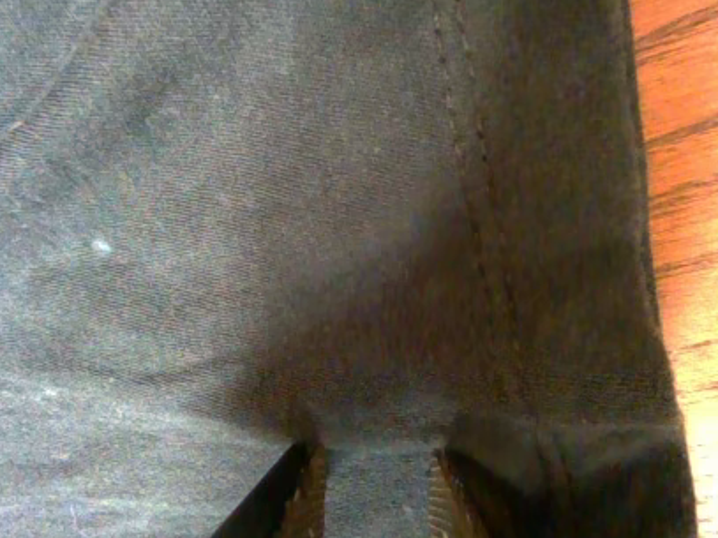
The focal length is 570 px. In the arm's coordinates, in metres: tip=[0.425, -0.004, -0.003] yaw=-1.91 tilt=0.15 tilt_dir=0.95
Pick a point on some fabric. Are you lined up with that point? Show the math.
Fabric: pixel (230, 186)
Spot straight below the gripper: (377, 461)
Gap right in the picture ≈ -0.023 m
Gap up in the picture ≈ 0.047 m
Picture right, in the arm's axes = (cos(yaw), sin(yaw)) = (cos(-1.91), sin(-1.91)) = (-0.333, -0.943)
Picture up, in the arm's axes = (-sin(yaw), cos(yaw)) = (0.943, -0.333)
Move = gap right × picture right + gap up × picture up = -0.023 × (-0.333, -0.943) + 0.047 × (0.943, -0.333) = (0.052, 0.006) m
Goal = tip + move = (0.425, -0.004) + (0.052, 0.006) = (0.477, 0.002) m
Length of the move = √(0.052² + 0.006²) = 0.052 m
Lined up (within 0.02 m)? 0.052 ≥ 0.02, so no
